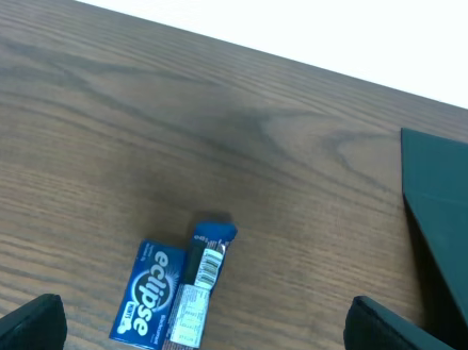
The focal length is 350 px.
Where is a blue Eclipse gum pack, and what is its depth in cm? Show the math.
Pixel: (140, 325)
Edge pixels: (134, 345), (164, 245)
Size in pixels = sqrt((164 - 134)^2 + (345 - 245)^2) = 104 px
Real size ≈ 7.5 cm
Distance from the camera = focal length * real size / size in pixels = 350 * 7.5 / 104 = 25.2 cm
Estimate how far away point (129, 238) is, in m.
0.295
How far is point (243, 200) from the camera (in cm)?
32.1
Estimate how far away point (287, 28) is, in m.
0.365
